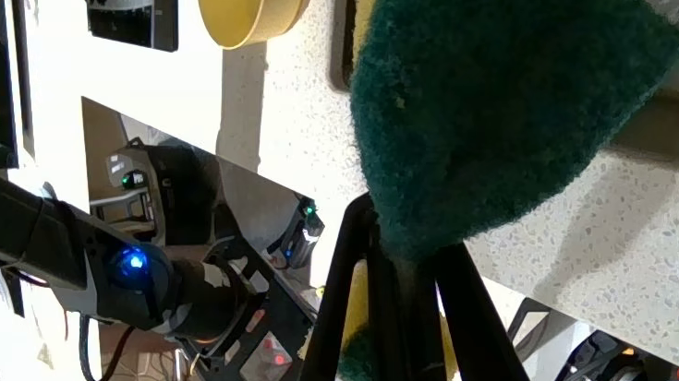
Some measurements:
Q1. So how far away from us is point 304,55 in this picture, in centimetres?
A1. 53.6 centimetres.

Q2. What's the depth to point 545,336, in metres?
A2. 1.092 metres.

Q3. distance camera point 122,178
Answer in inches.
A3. 103.5 inches.

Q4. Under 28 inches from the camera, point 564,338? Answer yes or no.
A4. No.

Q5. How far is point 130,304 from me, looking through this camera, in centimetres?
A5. 56.1 centimetres.

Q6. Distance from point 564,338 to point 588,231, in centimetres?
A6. 81.6 centimetres.

